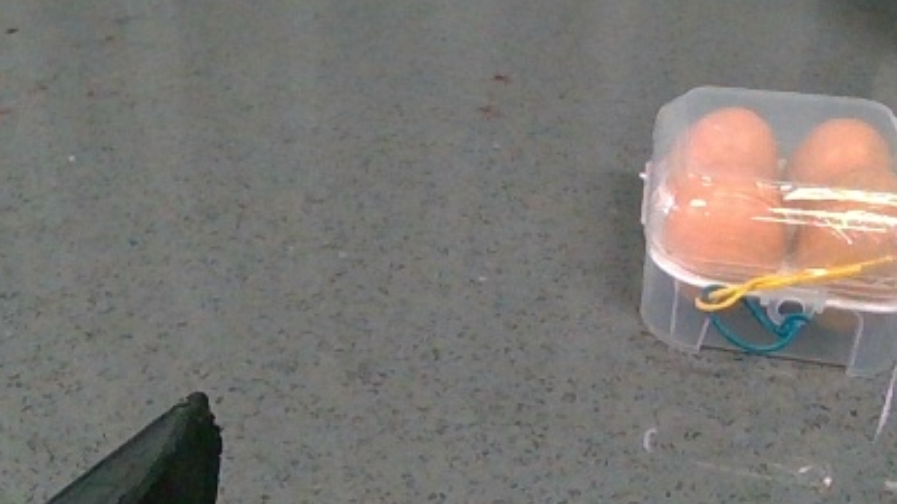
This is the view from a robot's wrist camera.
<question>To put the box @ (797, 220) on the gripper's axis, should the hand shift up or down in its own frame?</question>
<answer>down</answer>
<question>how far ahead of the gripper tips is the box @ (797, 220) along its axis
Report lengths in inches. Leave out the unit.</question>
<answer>7.1</answer>
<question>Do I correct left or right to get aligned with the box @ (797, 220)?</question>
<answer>right</answer>
